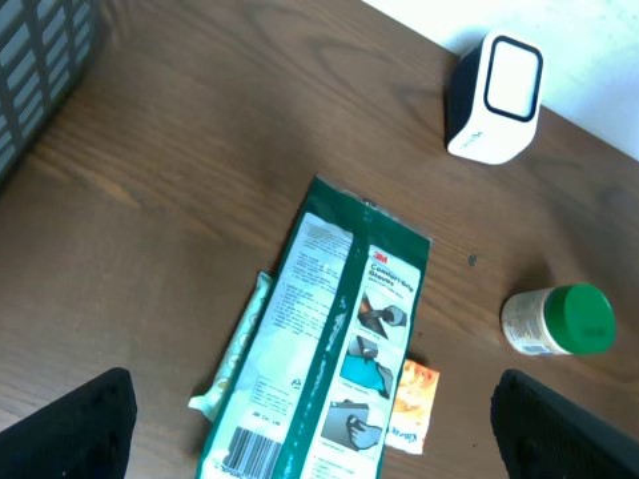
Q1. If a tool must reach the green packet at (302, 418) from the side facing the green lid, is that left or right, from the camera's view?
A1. Right.

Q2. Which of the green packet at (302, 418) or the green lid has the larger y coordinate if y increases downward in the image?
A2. The green packet.

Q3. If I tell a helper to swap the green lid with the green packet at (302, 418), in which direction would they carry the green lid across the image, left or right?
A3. Left.

